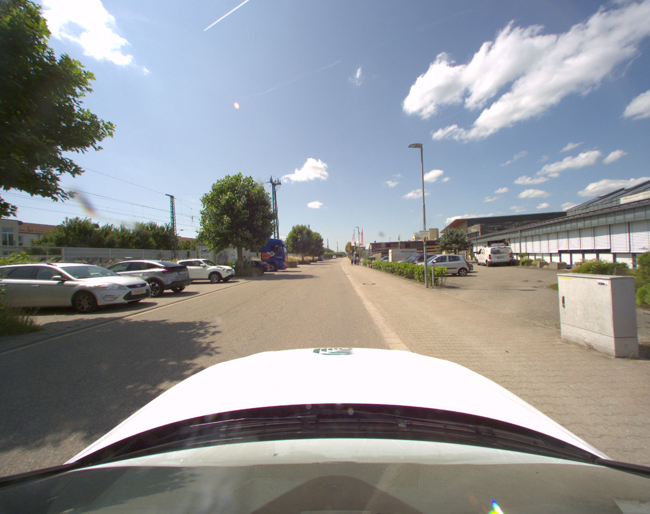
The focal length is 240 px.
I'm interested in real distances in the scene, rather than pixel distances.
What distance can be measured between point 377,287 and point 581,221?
13.5m

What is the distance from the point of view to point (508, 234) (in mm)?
24437

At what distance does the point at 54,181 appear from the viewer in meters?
5.49

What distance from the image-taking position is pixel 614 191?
24312mm

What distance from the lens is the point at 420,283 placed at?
41.6ft

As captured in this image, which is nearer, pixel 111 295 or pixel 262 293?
pixel 111 295

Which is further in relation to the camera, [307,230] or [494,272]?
[307,230]

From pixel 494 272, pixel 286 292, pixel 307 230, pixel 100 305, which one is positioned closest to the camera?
pixel 100 305

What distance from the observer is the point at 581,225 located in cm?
1439

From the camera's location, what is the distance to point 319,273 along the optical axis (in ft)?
75.9

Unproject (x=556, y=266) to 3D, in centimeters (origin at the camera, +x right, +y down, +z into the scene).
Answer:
(1538, 73, 1648)

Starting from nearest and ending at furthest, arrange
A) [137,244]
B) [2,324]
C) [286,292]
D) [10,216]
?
[2,324] → [10,216] → [286,292] → [137,244]

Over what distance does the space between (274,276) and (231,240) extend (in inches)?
182

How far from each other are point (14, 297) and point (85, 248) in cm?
3179

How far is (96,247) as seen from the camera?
32.8 metres

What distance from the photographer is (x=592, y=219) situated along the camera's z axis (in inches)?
537

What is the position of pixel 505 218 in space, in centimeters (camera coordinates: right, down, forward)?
(3863, -796, 5324)

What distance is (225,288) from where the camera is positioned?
12.8m

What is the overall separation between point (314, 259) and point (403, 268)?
192ft

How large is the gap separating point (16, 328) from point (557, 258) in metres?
26.3

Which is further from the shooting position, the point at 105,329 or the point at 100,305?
the point at 100,305

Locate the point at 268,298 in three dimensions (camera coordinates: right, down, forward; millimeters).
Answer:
(-2382, 1630, 9452)

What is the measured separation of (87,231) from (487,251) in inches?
1897
